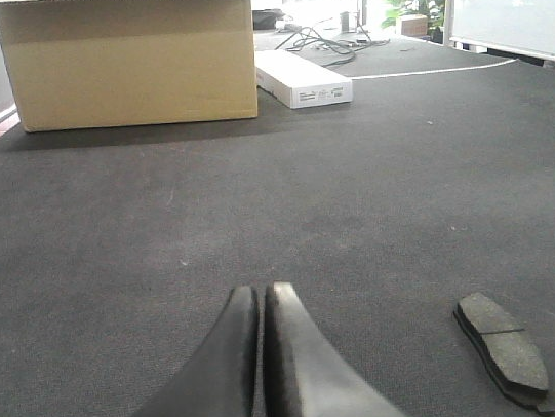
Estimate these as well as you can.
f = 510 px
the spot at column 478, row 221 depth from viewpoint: 0.557 meters.
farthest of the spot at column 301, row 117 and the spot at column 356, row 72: The spot at column 356, row 72.
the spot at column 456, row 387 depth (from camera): 0.344 meters.
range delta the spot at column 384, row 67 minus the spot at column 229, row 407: 1.421 meters.
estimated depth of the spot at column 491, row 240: 0.518 meters.
